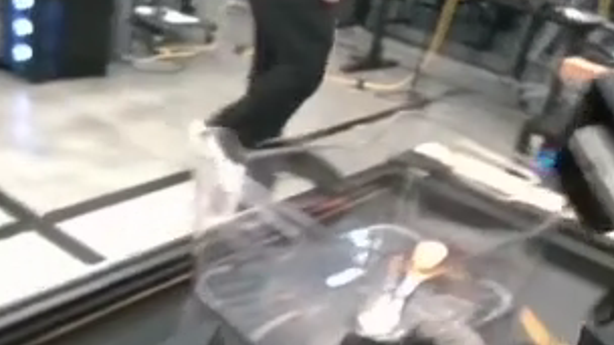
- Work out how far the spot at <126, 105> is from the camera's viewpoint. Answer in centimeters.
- It's about 309.9 cm away.
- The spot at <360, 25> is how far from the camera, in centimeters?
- Approximately 503.3 cm.
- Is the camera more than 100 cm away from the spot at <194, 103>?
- yes
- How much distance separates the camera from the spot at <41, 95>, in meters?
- I'd estimate 2.982 m.
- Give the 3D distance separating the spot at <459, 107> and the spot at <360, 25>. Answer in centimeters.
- My estimate is 138.9 cm.
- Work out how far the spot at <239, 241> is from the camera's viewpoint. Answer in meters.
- Depth: 0.389 m.
